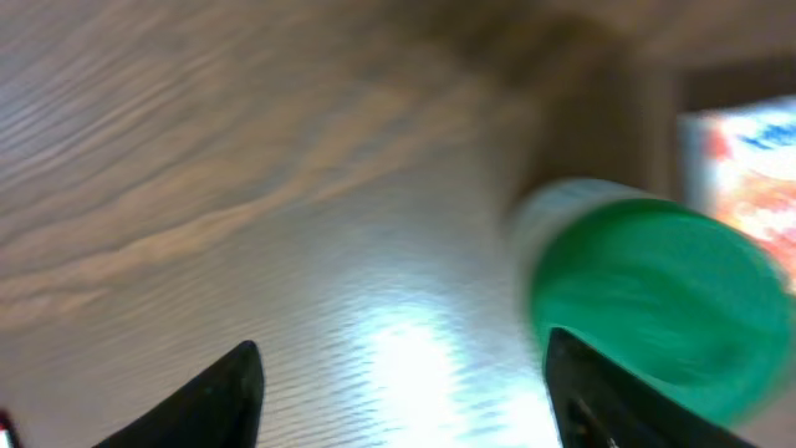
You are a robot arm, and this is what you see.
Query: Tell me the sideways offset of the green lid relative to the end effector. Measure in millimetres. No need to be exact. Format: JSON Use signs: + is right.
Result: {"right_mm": 69}
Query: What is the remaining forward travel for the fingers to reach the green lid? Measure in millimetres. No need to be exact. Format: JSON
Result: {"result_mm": 17}
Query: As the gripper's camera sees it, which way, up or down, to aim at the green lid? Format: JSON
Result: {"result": "up"}
